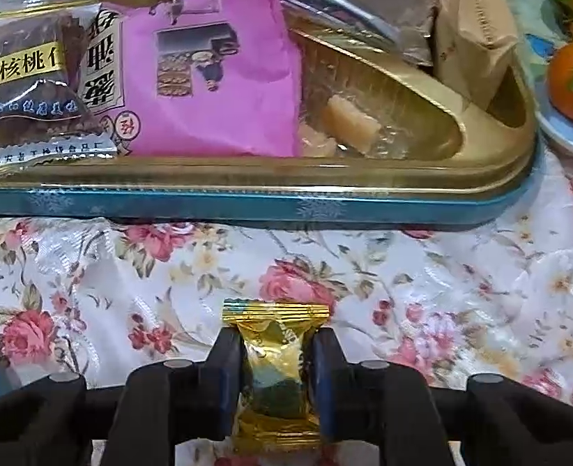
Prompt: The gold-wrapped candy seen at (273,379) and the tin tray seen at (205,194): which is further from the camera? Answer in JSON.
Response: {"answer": "tin tray"}

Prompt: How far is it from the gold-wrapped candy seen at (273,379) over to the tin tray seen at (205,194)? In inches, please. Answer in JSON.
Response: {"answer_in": 2.7}

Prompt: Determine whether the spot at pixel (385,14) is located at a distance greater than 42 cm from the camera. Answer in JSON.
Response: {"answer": false}

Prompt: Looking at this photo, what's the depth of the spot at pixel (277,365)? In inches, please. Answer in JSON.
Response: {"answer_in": 5.8}

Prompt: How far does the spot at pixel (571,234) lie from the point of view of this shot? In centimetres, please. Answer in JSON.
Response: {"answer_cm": 19.3}

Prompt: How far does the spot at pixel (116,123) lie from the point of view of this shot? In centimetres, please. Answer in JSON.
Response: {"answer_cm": 18.0}

